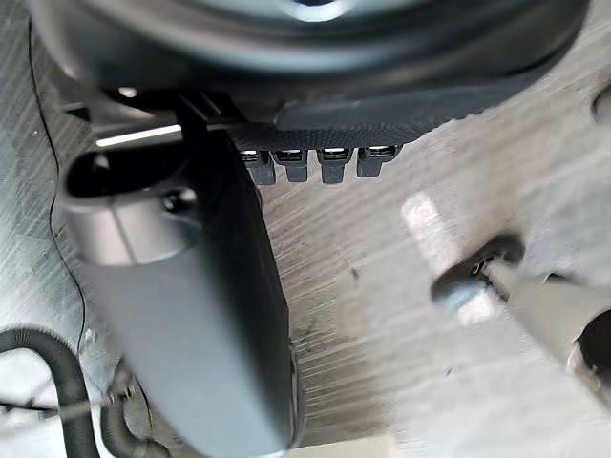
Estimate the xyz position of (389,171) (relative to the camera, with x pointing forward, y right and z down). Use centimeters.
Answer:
(63.3, 17.4, -13.6)

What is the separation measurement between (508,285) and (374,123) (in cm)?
55.2

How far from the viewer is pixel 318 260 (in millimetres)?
750

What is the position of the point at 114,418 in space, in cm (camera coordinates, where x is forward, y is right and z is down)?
(54.9, -37.2, 35.2)

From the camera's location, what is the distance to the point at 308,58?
46 mm

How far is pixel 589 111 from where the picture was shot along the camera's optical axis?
0.486m

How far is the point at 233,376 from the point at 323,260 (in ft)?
2.251

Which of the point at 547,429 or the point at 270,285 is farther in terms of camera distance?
the point at 547,429

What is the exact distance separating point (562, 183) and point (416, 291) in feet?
1.130

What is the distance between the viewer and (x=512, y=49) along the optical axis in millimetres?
46

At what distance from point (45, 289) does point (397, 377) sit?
4.413ft

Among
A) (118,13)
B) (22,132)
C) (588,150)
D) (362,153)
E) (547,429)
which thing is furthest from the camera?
(22,132)

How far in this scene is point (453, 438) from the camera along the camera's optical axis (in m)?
0.727

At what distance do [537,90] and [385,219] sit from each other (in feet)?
1.161

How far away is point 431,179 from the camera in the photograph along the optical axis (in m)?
0.606

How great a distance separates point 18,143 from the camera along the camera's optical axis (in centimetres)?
105.1

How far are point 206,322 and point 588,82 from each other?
0.698 m

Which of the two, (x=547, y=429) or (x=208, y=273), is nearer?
(x=208, y=273)

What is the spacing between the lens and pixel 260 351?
0.063 metres

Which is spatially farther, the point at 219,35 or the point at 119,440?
the point at 119,440

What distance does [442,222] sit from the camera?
0.618 metres

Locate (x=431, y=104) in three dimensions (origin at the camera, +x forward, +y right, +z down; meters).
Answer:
(0.054, 0.023, -0.024)

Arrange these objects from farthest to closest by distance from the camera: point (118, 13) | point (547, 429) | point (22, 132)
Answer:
point (22, 132) → point (547, 429) → point (118, 13)
